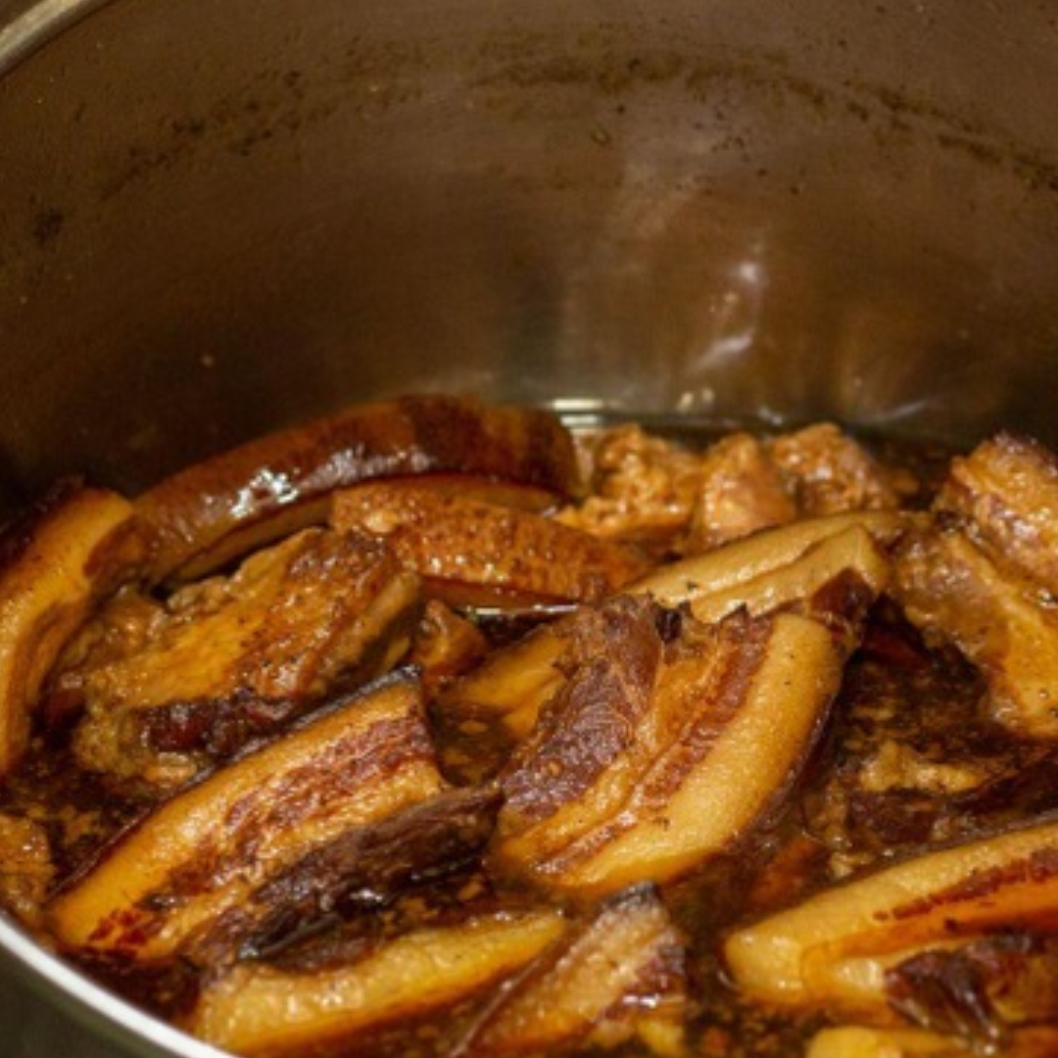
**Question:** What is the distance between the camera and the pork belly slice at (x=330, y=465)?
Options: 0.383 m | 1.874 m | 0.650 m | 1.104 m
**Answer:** 0.650 m

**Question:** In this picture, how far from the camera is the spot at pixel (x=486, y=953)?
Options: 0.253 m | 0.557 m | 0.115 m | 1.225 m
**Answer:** 0.557 m

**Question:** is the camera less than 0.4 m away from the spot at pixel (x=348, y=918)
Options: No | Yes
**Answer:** No

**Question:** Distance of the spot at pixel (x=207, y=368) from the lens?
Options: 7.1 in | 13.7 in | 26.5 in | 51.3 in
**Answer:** 26.5 in

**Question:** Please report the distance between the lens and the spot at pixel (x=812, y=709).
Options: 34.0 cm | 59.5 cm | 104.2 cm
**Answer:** 59.5 cm

